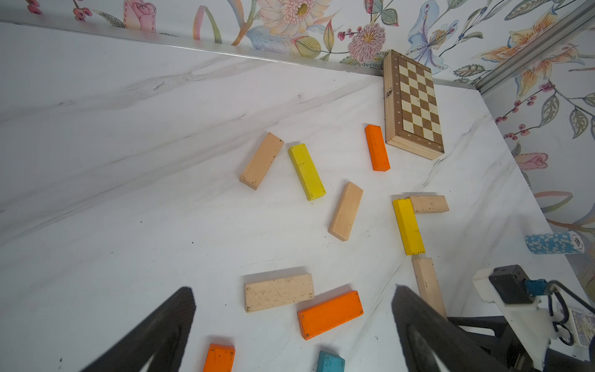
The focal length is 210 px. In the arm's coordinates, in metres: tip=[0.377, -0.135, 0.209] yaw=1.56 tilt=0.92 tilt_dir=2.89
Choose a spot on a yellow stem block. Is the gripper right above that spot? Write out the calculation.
Yellow stem block: pixel (407, 227)
Where the gripper would land: (250, 287)
Error right in the picture ≈ 0.258 m
Error up in the picture ≈ 0.084 m
Picture right, in the arm's axes = (cos(yaw), sin(yaw)) = (cos(1.56), sin(1.56)) = (0.011, 1.000)
Picture up, in the arm's axes = (-sin(yaw), cos(yaw)) = (-1.000, 0.011)
Move = error right * picture right + error up * picture up = 0.258 * (0.011, 1.000) + 0.084 * (-1.000, 0.011) = (-0.081, 0.259) m
Target = tip + move = (0.377, -0.135) + (-0.081, 0.259) = (0.296, 0.124) m
Distance to move = sqrt((-0.081)^2 + 0.259^2) = 0.271 m
Lined up (within 0.02 m)? 0.271 >= 0.02, so no
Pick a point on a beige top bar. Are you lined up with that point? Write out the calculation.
Beige top bar: pixel (428, 204)
Where the gripper would land: (250, 287)
Error right in the picture ≈ 0.316 m
Error up in the picture ≈ 0.126 m
Picture right, in the arm's axes = (cos(yaw), sin(yaw)) = (cos(1.56), sin(1.56)) = (0.011, 1.000)
Picture up, in the arm's axes = (-sin(yaw), cos(yaw)) = (-1.000, 0.011)
Move = error right * picture right + error up * picture up = 0.316 * (0.011, 1.000) + 0.126 * (-1.000, 0.011) = (-0.123, 0.317) m
Target = tip + move = (0.377, -0.135) + (-0.123, 0.317) = (0.254, 0.182) m
Distance to move = sqrt((-0.123)^2 + 0.317^2) = 0.340 m
Lined up (within 0.02 m)? 0.340 >= 0.02, so no
